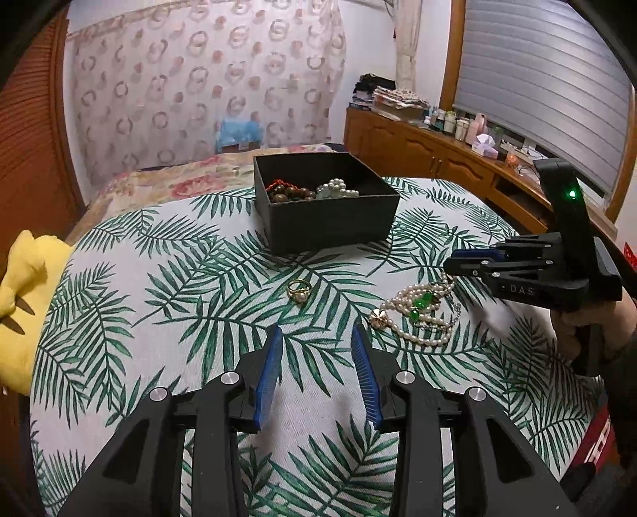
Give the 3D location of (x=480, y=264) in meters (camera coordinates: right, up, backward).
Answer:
(0.145, 0.006, -0.184)

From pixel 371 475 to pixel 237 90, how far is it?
2176 millimetres

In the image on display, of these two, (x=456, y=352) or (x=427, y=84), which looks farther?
(x=427, y=84)

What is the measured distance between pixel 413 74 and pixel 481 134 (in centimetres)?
99.2

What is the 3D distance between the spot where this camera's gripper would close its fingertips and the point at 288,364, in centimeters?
4.2

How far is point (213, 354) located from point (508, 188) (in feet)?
4.69

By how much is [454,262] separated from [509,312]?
88mm

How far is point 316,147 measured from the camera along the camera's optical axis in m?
1.37

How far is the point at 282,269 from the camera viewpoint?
0.22m

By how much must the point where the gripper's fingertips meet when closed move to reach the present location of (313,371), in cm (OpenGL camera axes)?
(-0.3, -3.2, -2.2)

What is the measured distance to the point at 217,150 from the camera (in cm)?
167.5

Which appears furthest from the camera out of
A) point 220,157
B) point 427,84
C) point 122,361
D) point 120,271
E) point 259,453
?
point 427,84

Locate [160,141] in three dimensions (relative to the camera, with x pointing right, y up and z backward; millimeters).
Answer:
(-1262, 1032, -1454)

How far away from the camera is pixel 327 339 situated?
171 millimetres

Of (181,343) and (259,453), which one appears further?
(181,343)

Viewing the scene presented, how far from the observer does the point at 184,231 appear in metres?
0.25

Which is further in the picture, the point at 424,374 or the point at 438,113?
the point at 438,113

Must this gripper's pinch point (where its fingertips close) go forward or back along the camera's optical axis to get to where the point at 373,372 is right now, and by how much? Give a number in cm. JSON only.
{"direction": "back", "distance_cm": 4.7}

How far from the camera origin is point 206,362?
0.15 meters

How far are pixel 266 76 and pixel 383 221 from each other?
200.6 cm

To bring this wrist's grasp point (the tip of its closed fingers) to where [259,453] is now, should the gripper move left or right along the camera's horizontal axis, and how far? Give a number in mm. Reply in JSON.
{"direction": "left", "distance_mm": 34}

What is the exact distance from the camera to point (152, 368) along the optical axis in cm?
13.5

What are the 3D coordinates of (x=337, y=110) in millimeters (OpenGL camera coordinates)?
(176, 1476, -1899)

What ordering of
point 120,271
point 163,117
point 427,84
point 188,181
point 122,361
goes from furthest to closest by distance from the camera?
point 427,84, point 163,117, point 188,181, point 120,271, point 122,361

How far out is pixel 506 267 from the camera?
0.16 m

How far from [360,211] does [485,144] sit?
1359 millimetres

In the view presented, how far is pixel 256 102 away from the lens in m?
1.61
